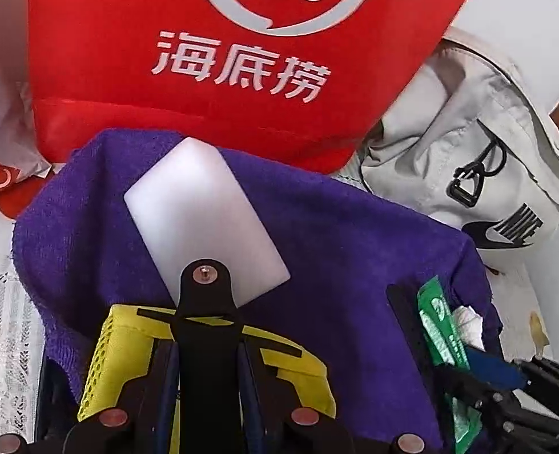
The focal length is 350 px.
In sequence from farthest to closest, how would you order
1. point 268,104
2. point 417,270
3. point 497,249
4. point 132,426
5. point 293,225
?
point 497,249 → point 417,270 → point 293,225 → point 268,104 → point 132,426

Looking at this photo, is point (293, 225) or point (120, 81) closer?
point (120, 81)

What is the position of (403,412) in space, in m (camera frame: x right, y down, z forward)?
(0.092, 0.123, 0.208)

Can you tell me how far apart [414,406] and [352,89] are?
216 millimetres

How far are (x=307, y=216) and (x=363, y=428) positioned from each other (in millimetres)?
147

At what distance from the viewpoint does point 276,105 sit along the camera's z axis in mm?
203

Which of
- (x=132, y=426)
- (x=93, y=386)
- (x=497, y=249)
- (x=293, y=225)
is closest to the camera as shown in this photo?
(x=132, y=426)

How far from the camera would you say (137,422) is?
70 millimetres

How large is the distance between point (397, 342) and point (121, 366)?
0.192 m

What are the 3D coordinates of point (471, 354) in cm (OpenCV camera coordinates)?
(14.7, 8.7, 22.0)

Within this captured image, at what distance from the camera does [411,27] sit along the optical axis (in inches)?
6.80

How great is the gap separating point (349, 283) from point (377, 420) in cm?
9.6

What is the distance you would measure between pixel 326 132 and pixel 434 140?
10.0 cm

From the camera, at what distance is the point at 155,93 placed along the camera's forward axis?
0.572 feet

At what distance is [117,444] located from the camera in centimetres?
6.3

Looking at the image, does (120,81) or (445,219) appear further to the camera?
(445,219)

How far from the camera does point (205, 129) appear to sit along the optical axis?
0.205 meters

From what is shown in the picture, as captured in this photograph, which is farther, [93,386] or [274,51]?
[274,51]

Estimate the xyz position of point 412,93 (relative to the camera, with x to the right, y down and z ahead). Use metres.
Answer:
(0.110, -0.107, 0.254)

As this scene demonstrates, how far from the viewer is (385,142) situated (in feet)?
0.914

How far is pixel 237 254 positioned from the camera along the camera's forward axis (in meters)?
0.159

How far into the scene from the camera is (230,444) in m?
0.100

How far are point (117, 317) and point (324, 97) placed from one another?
17.0 centimetres
